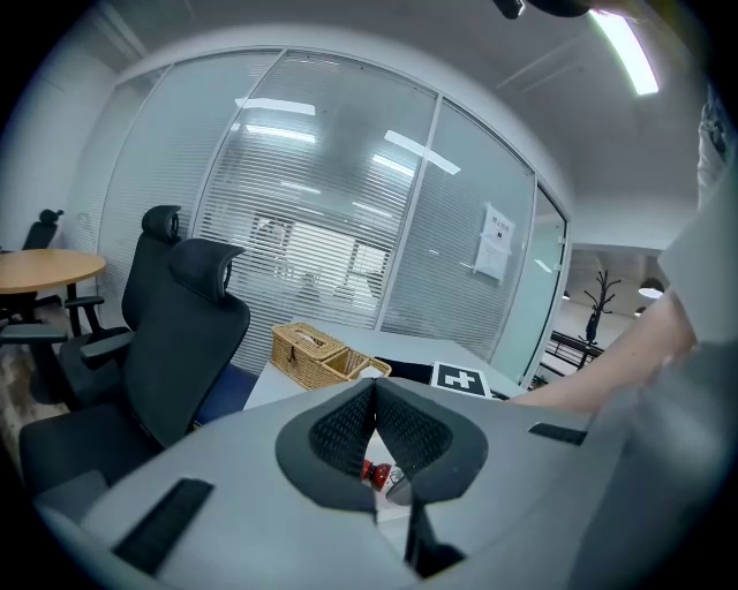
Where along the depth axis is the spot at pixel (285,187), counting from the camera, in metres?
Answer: Depth: 0.683 metres.
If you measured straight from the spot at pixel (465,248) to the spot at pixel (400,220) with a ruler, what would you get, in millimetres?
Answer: Looks like 448 millimetres.
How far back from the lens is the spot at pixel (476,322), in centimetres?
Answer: It's roughly 110.0 centimetres from the lens.
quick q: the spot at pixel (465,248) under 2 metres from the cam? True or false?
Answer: True
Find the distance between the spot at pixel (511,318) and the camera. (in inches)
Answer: The spot at pixel (511,318) sits about 46.9 inches away.
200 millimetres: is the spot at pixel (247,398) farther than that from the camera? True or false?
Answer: True
